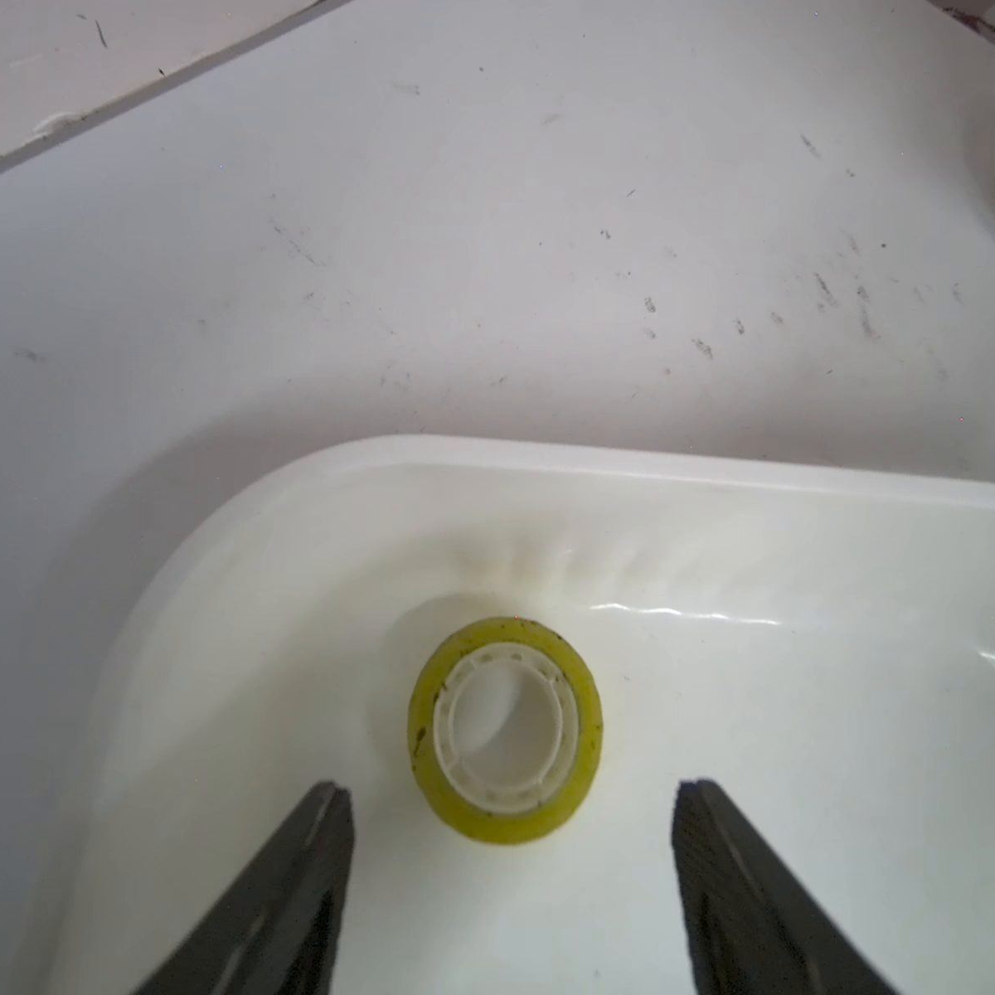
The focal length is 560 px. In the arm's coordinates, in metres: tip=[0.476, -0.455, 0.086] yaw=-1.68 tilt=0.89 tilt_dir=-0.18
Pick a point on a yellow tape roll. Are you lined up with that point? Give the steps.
Yellow tape roll: pixel (506, 793)
Where the gripper would land, going straight down: (500, 788)
Offset right in the image ≈ 0.002 m
Offset up in the image ≈ -0.002 m
Image right, in the arm's axes = (cos(yaw), sin(yaw)) = (cos(-1.68), sin(-1.68)) = (-0.109, -0.994)
Image up, in the arm's axes = (-sin(yaw), cos(yaw)) = (0.994, -0.109)
Move = offset right × image right + offset up × image up = 0.002 × (-0.109, -0.994) + (-0.002) × (0.994, -0.109) = (-0.002, -0.002) m
New position = tip + move = (0.476, -0.455) + (-0.002, -0.002) = (0.474, -0.457) m
Distance to move = √((-0.002)² + (-0.002)²) = 0.003 m
Lined up (within 0.02 m)? 0.003 < 0.02, so yes
